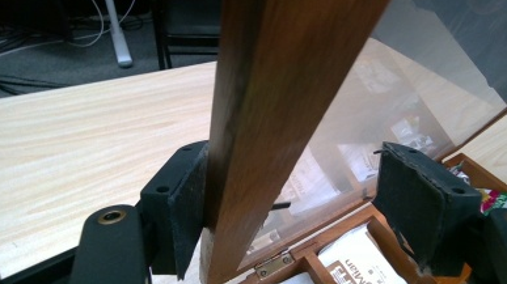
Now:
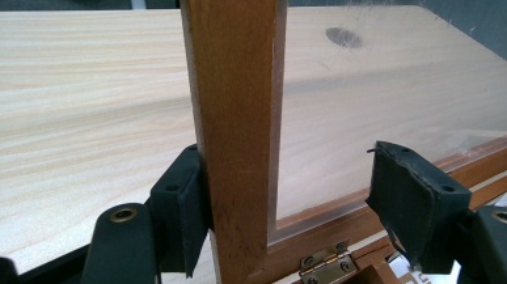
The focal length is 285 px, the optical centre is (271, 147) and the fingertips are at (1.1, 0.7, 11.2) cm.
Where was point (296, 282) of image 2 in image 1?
[252, 273]
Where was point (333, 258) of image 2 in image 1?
[277, 255]
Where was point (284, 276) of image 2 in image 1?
[247, 270]
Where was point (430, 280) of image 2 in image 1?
[354, 264]
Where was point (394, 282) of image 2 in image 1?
[321, 268]
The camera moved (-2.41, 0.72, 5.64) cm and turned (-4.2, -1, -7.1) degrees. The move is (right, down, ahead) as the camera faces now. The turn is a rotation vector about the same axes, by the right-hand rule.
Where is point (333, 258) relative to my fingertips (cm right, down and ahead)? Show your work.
Same point in image 1: (277, 255)
Lens distortion: small
Without the rotation = (277, 255) rotated by (4.2, 1, 7.1) degrees = (270, 232)
Parallax in x = 270 - 333 = -63 px
Pixels from centre = 270 - 271 = -1 px
Depth = (focal length * move right - pixels from centre * move ahead) / parallax = (285 * (-2.41) - (-1) * 5.64) / (-63) = (-686.85 - (-5.64)) / (-63) = -681.21 / (-63) = 10.8 cm
Right of the camera = (x - centre x) * depth / focal length = (333 - 271) * 10.8 / 285 = 2.3 cm
Down from the camera = (y - centre y) * depth / focal length = (258 - 147) * 10.8 / 285 = 4.2 cm
Offset = (right, down, depth) - fingertips = (2.3, 4.2, 10.8) - (1.1, 0.7, 11.2) = (1.2, 3.5, -0.4) cm
Between the fingers? no
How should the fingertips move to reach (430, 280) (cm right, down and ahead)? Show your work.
Same point in image 1: (354, 264)
Lens distortion: small
Without the rotation = (354, 264) rotated by (4.2, 1, 7.1) degrees = (343, 250)
Parallax in x = 343 - 430 = -87 px
Pixels from centre = 343 - 271 = 72 px
Depth = (focal length * move right - pixels from centre * move ahead) / parallax = (285 * (-2.41) - 72 * 5.64) / (-87) = (-686.85 - 406.08) / (-87) = -1092.93 / (-87) = 12.6 cm
Right of the camera = (x - centre x) * depth / focal length = (430 - 271) * 12.6 / 285 = 7.0 cm
Down from the camera = (y - centre y) * depth / focal length = (280 - 147) * 12.6 / 285 = 5.9 cm
Offset = (right, down, depth) - fingertips = (7.0, 5.9, 12.6) - (1.1, 0.7, 11.2) = (5.9, 5.2, 1.4) cm
Between the fingers? no
